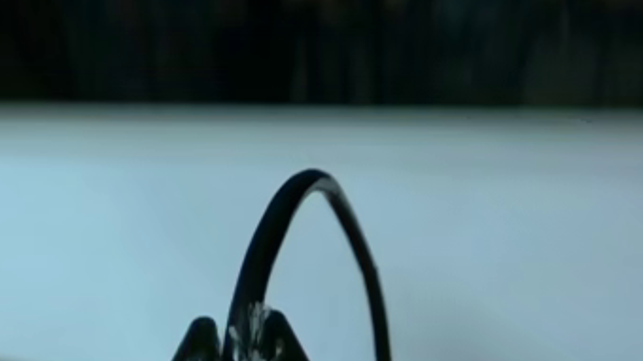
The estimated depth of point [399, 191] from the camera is 58.3 cm.
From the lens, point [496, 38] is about 60.6 cm away.
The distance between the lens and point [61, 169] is 64.0 cm.
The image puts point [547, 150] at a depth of 54.7 cm.
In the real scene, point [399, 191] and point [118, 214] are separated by 30.4 cm, point to point.
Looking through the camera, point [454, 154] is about 56.3 cm away.
